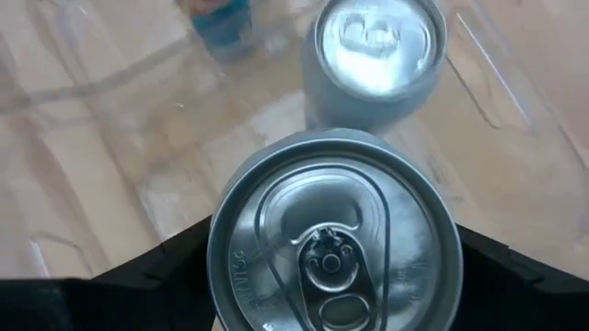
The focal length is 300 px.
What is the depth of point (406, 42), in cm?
12.3
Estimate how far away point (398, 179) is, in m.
0.074
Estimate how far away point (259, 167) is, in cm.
7.3
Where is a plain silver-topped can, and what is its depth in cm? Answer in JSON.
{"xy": [334, 257], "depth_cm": 7.1}
